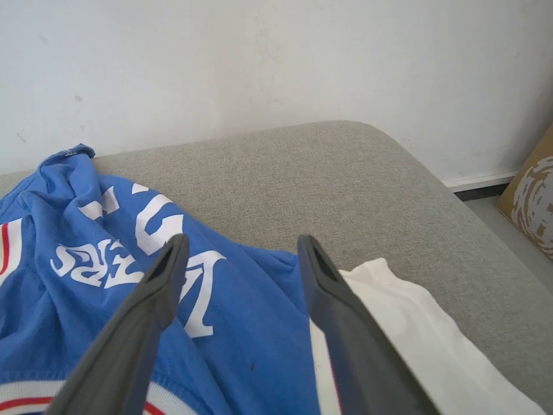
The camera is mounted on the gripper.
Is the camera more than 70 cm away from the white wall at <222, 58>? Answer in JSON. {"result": false}
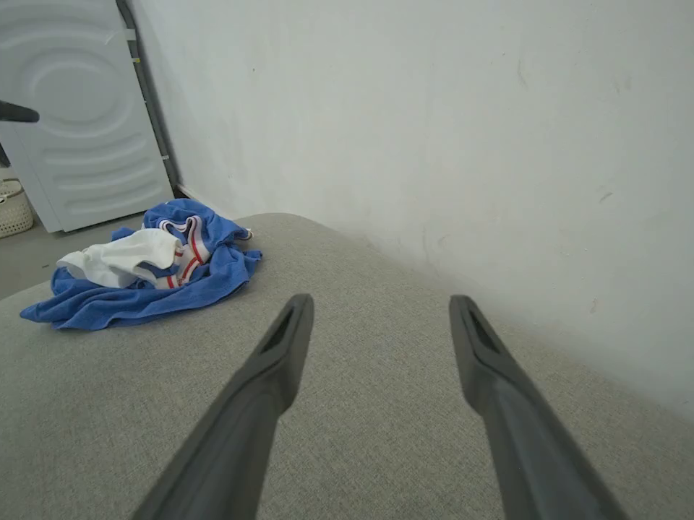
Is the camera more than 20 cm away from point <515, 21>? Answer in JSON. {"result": true}
